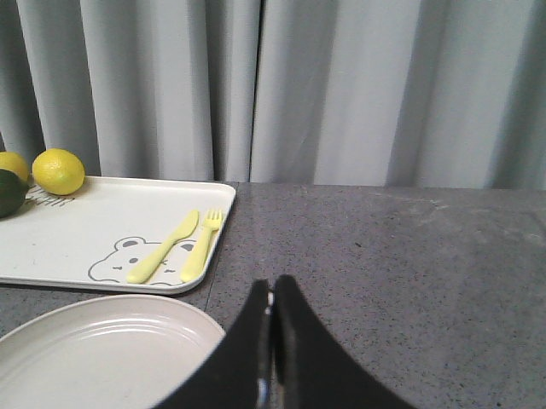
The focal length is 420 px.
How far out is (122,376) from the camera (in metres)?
0.333

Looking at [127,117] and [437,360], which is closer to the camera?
[437,360]

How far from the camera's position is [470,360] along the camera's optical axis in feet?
1.174

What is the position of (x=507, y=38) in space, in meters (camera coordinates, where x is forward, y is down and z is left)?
(0.612, -0.225, -0.342)

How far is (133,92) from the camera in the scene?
0.677m

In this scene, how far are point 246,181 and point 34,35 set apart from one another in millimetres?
383

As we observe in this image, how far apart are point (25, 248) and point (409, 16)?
579 millimetres

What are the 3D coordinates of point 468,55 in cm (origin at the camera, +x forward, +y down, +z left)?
(63.8, -20.9, -29.9)

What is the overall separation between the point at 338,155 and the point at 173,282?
38.2 cm

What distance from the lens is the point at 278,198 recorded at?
641 mm

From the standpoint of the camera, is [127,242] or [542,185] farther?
[542,185]

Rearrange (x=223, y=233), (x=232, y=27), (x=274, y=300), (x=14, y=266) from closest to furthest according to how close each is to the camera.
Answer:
(x=274, y=300), (x=14, y=266), (x=223, y=233), (x=232, y=27)

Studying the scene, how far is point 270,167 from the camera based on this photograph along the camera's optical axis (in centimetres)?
69.8

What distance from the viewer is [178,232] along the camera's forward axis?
52.7 cm

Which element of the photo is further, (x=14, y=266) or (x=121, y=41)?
(x=121, y=41)

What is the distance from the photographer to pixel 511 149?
27.57 inches

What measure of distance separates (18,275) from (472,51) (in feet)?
2.191

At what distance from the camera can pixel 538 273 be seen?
0.479m

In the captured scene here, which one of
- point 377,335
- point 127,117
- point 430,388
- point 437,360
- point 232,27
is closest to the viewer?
point 430,388

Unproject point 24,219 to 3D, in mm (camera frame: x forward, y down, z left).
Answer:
(553, 32, 321)

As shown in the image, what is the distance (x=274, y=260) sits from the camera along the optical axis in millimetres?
488

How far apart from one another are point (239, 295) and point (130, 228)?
0.192 m

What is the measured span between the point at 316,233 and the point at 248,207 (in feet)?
0.380
